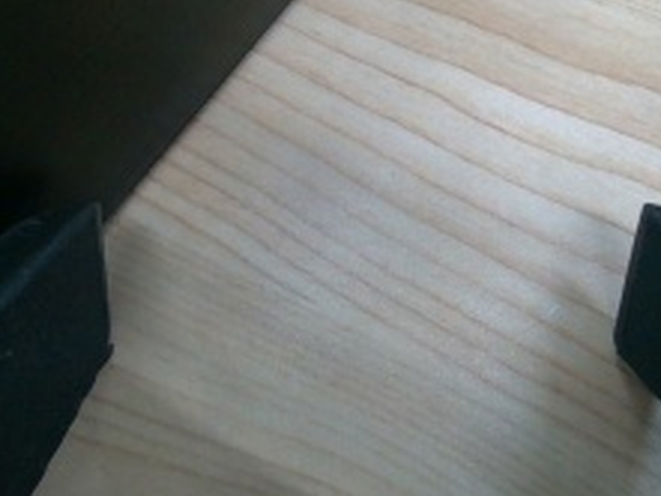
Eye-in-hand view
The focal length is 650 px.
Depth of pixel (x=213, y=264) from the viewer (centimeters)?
10.7 cm
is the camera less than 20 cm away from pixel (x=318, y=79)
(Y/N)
Y
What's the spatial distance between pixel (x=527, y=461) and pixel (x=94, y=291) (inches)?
2.6 in
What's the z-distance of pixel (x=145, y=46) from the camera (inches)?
3.7 in
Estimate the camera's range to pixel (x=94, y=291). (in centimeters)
8.1 cm
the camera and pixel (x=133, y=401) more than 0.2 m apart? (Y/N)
N
